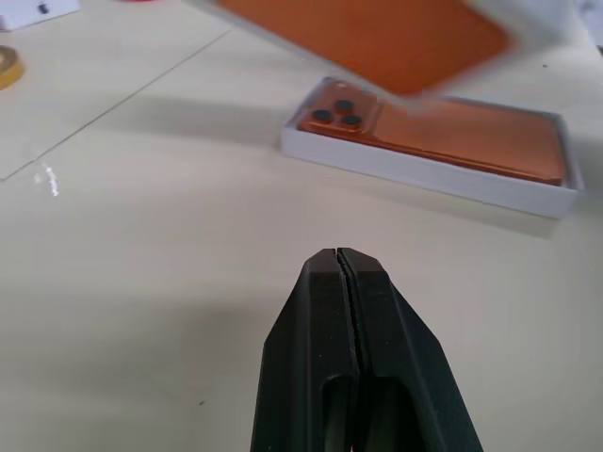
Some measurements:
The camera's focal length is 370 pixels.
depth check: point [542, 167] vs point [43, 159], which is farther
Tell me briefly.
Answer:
Point [43, 159] is farther.
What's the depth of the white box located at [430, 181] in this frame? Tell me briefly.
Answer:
Estimated at 22.6 cm.
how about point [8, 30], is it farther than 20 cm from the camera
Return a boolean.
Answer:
True
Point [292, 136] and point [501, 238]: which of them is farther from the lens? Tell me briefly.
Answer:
Point [292, 136], by depth.
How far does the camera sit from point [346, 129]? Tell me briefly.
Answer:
23.4 cm or so.
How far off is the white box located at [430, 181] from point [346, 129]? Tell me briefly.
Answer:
It's about 6.1 cm.
